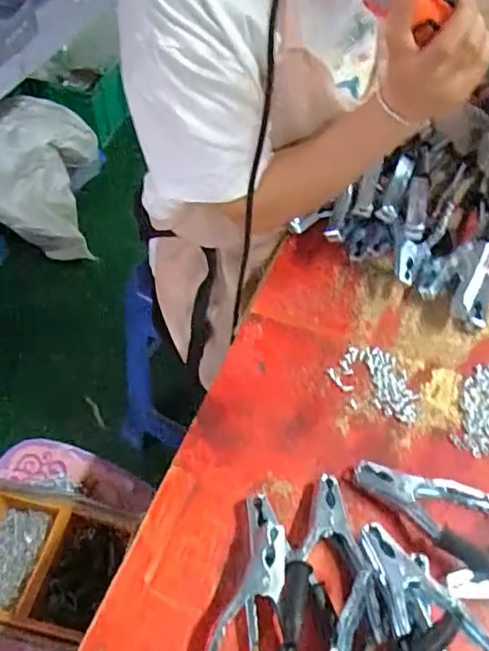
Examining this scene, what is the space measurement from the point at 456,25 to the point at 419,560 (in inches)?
16.84

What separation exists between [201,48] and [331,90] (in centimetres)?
14.0

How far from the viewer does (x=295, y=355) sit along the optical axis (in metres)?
0.634

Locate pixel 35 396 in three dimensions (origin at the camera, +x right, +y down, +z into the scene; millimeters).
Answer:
(-576, 196, 1605)

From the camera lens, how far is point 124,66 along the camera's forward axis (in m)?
0.564

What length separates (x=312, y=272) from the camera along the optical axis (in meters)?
0.708

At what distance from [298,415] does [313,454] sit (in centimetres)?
4.4

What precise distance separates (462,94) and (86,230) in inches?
52.20

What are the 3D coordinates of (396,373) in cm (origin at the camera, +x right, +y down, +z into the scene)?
(16.4, 5.1, 62.5)

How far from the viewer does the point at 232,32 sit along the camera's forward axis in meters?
0.535

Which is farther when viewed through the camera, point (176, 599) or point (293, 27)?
point (293, 27)

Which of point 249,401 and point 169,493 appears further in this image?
point 249,401

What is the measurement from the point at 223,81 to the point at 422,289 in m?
0.315

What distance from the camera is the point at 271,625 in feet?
1.594

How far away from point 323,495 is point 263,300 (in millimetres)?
238

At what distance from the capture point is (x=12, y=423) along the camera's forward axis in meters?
1.558

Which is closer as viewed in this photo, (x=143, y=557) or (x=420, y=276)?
(x=143, y=557)

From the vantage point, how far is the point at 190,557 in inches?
20.55

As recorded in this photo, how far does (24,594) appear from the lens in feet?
2.463

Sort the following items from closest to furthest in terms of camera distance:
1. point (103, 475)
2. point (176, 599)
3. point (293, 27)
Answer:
point (176, 599), point (293, 27), point (103, 475)

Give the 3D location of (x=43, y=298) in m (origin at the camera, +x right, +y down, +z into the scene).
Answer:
(-0.584, -0.078, 1.685)

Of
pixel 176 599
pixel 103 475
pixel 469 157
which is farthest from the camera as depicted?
pixel 103 475

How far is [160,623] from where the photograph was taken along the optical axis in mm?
493
